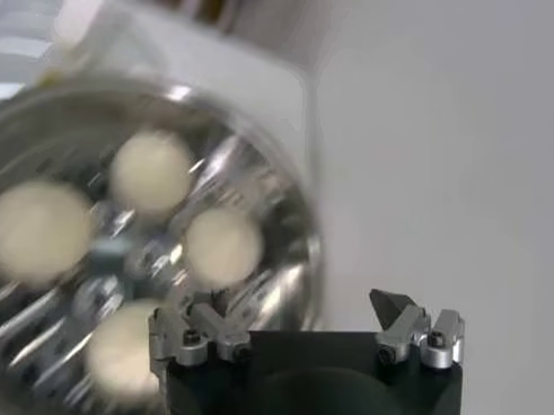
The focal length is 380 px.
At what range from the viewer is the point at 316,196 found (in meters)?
0.579

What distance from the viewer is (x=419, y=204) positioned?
0.519 m

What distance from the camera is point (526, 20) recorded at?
439 mm

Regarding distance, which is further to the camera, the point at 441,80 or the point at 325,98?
the point at 325,98

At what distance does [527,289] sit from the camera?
354 millimetres

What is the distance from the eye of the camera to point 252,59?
60.8cm

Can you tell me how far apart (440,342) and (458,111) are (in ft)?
1.433

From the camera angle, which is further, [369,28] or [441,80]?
[369,28]

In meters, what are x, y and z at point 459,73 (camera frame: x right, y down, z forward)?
(0.256, -0.187, 0.518)

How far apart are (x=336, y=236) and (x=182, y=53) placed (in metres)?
0.356

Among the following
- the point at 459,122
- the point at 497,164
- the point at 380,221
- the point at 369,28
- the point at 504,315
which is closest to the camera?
the point at 504,315

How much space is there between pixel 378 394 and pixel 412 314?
0.182 ft

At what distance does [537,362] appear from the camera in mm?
328

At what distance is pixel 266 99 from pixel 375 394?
527mm

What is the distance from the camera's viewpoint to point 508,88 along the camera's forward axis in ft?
1.430

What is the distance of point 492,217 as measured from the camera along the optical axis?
0.413 m

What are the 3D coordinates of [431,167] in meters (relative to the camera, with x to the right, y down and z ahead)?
(0.216, -0.056, 0.518)

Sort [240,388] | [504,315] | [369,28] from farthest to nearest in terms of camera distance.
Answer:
[369,28] → [504,315] → [240,388]

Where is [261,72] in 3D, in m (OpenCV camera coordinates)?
(-0.025, -0.218, 0.608)

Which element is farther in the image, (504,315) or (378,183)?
(378,183)

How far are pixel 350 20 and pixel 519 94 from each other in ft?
1.375

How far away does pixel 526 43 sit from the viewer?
0.430 m

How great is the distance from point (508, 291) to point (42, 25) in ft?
2.087
